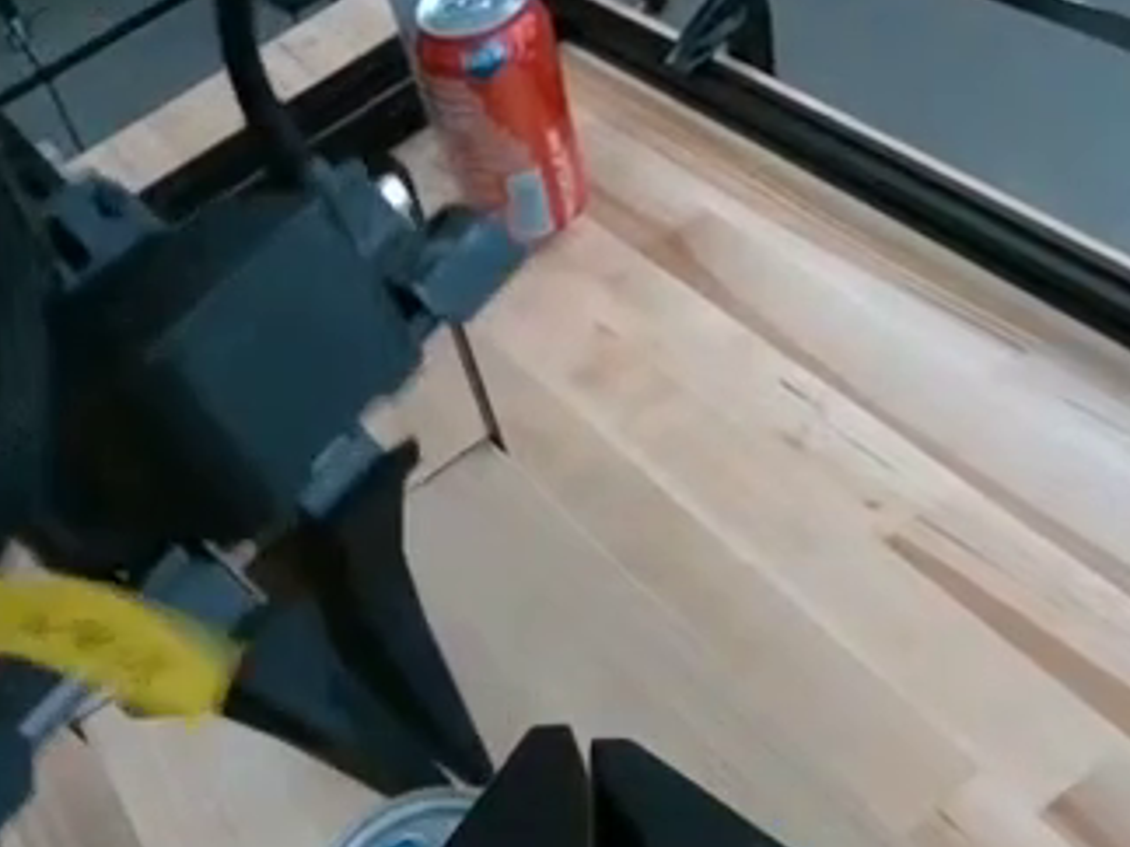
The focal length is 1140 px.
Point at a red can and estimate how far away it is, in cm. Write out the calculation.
Pixel: (491, 71)
Opposite edges: (435, 125), (564, 92)
Apparent size = sqrt((564 - 435)^2 + (125 - 92)^2) = 133 px
Actual size ≈ 6.3 cm
Distance = focal length * actual size / apparent size = 1140 * 6.3 / 133 = 54.0 cm
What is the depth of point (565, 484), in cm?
50.4
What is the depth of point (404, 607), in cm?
24.0
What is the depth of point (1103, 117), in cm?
179.3
